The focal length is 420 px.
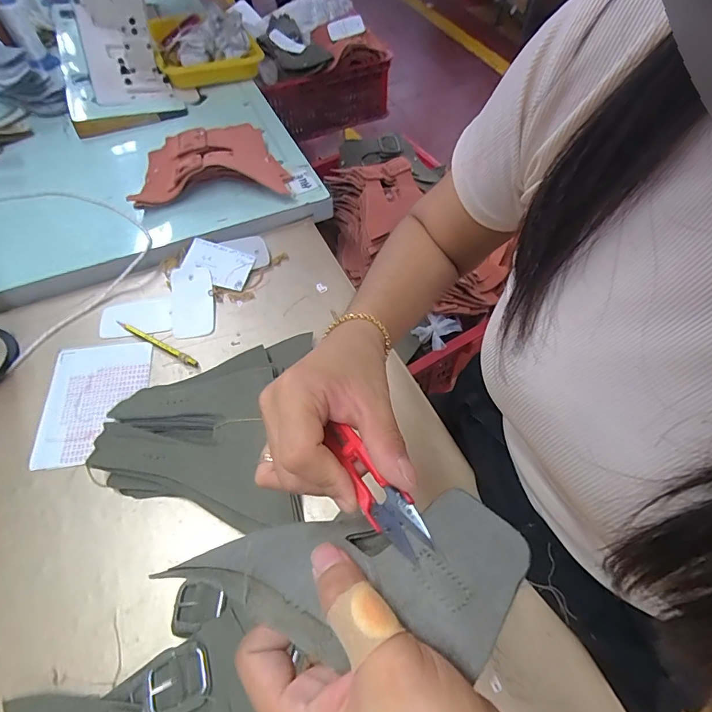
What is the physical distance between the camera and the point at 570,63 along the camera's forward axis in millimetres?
212

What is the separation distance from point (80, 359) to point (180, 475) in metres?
0.223

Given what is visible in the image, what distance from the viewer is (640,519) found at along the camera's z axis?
0.211 meters

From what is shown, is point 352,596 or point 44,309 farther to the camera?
point 44,309

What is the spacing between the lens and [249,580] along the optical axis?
0.185 m

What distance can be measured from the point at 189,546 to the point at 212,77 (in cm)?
79.8

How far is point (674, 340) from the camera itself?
7.47 inches

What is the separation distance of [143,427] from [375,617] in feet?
1.146

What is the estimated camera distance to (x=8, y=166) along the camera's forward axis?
26.09 inches

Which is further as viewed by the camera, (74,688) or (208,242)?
(208,242)

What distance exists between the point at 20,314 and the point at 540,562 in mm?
667

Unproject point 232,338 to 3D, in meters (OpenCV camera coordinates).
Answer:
(-0.156, -0.022, 0.525)

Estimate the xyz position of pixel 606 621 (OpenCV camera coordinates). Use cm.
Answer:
(20.4, 21.7, 34.3)

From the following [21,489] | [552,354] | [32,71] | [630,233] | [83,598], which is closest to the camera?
[630,233]

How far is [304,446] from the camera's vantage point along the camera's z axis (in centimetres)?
19.2

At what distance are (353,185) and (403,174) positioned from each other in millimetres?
91

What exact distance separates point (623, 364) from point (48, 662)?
1.609ft

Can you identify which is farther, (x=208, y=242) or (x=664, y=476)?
(x=208, y=242)

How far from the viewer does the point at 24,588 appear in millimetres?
379

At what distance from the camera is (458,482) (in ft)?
1.433

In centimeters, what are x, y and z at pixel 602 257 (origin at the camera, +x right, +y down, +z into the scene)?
(12.6, -5.0, 21.6)

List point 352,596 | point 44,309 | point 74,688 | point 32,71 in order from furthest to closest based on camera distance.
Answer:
1. point 32,71
2. point 44,309
3. point 74,688
4. point 352,596

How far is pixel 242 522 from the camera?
386 millimetres
